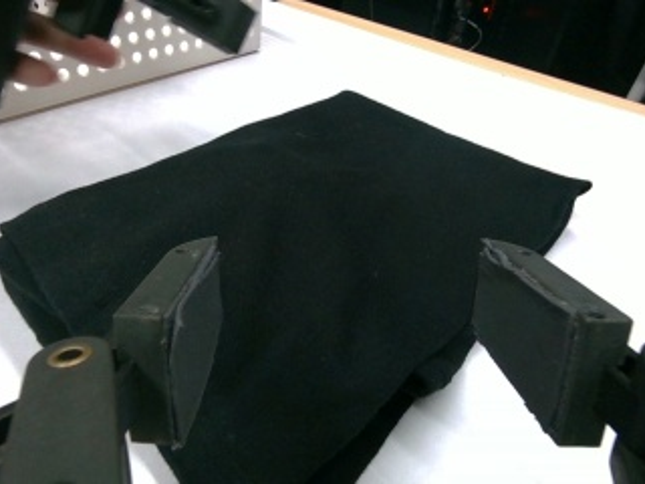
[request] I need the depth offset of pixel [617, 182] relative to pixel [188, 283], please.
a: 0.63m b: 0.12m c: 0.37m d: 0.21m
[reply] d
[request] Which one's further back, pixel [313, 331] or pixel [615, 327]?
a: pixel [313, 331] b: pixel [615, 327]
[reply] a
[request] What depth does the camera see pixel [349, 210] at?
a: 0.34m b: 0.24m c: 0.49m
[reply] b
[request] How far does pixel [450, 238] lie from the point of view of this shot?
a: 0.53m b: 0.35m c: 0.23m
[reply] c
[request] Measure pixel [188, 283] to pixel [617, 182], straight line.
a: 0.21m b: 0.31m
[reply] b
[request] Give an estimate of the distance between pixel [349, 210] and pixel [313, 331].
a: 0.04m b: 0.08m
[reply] b
